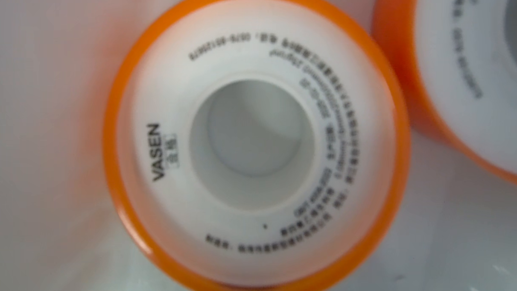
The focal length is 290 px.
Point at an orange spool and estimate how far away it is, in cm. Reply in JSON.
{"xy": [203, 257], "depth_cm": 7.1}
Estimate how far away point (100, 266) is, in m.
0.11
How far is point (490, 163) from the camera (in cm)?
6.6
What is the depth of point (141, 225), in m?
0.07
